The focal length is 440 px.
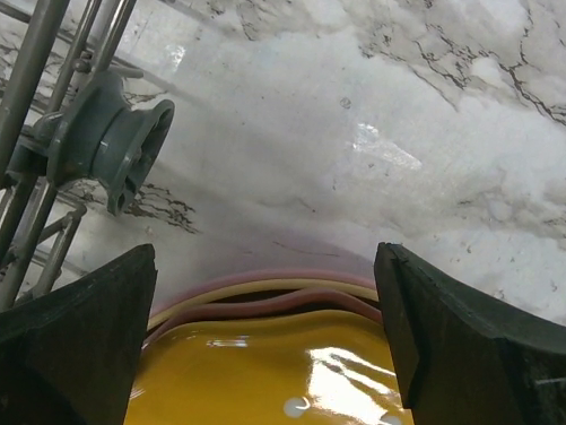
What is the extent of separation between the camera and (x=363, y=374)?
0.510 feet

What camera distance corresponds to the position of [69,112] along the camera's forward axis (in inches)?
3.48

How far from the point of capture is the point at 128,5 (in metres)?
0.162

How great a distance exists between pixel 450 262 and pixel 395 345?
79 millimetres

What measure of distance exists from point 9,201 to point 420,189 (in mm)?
151

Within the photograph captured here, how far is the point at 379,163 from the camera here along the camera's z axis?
185 mm

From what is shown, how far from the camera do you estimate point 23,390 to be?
0.250 feet

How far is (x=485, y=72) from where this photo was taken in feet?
0.583

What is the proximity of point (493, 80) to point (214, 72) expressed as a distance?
0.373 feet

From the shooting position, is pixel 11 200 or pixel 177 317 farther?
pixel 177 317

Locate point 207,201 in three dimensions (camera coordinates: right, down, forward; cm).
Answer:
(-3.1, -0.5, 18.5)

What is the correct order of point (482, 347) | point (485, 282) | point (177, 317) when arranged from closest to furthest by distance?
point (482, 347), point (177, 317), point (485, 282)

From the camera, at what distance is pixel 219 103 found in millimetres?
175

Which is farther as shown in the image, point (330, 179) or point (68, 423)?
point (330, 179)

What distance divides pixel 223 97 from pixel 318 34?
0.146ft

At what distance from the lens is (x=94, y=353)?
0.103m

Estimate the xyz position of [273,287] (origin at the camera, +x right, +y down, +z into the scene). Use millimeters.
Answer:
(-3, 26, 155)

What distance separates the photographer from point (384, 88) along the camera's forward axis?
6.97 inches

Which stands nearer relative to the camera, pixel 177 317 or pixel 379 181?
pixel 177 317

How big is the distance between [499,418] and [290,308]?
3.47 inches

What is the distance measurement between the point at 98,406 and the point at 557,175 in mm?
195

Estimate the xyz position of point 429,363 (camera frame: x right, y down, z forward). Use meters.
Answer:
(0.034, 0.035, 0.102)

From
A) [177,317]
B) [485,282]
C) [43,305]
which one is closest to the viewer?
[43,305]
